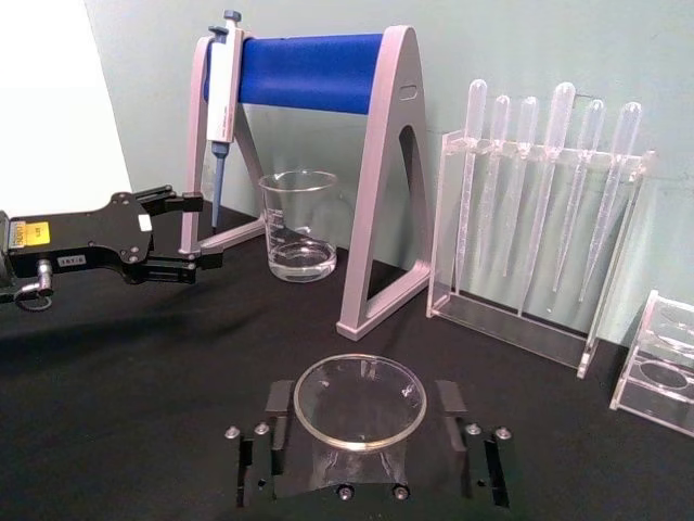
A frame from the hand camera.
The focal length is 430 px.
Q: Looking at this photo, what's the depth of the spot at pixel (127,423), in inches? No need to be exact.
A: 13 in from the camera.
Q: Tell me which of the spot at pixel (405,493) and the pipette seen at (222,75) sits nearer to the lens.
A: The nearer one is the spot at pixel (405,493).
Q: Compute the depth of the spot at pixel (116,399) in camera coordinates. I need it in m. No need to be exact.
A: Approximately 0.34 m.
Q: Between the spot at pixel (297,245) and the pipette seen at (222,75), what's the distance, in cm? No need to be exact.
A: approx 20 cm
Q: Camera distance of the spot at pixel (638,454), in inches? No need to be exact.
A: It's about 11 in away.
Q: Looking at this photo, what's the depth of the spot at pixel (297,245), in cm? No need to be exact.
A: 50 cm from the camera.
